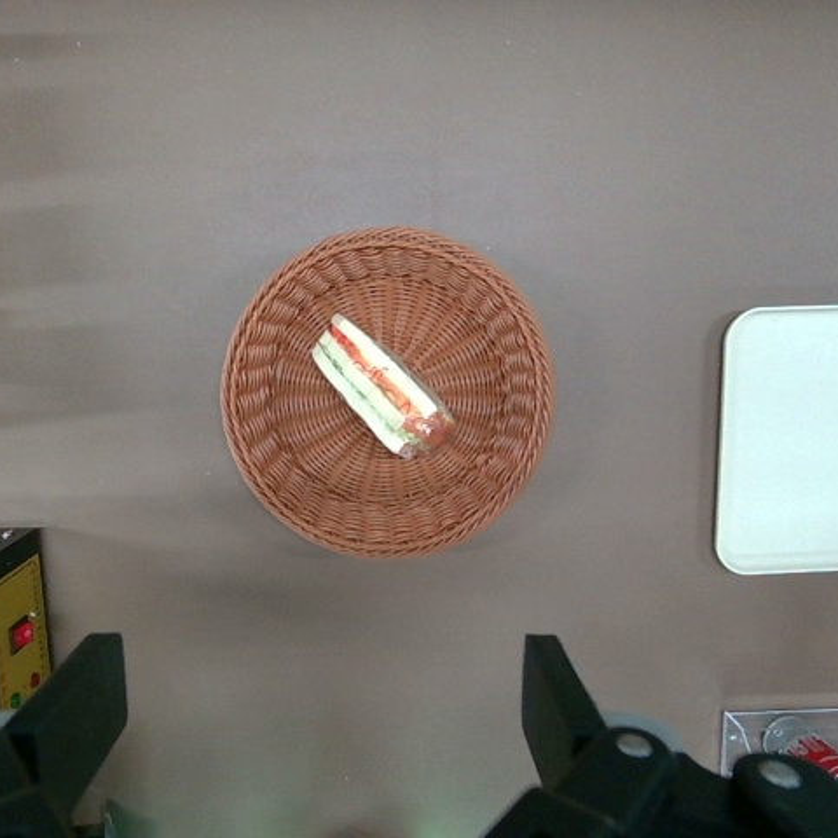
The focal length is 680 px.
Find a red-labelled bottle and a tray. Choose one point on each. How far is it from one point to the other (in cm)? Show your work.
Red-labelled bottle: at (788, 734), depth ≈ 68.4 cm
Tray: at (826, 393), depth ≈ 62.5 cm
Gap across the image ≈ 34.3 cm
Depth gap = 68.4 - 62.5 = 5.9 cm
Straight-line distance = √(gap across the image² + depth gap²) = √(34.3² + 5.9²) = 34.8 cm
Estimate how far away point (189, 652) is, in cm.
65.9
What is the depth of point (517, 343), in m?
0.570
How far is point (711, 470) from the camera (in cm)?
63.9
